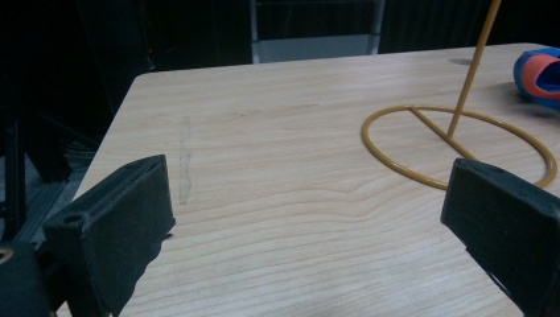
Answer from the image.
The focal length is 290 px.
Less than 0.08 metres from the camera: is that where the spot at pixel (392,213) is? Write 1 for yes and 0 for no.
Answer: 0
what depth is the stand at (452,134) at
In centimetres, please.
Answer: 26.7
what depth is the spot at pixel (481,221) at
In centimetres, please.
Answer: 7.6
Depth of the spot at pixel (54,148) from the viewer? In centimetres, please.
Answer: 111.9
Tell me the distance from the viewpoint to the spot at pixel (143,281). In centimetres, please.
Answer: 15.4
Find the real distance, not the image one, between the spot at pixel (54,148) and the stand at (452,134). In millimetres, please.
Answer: 1351
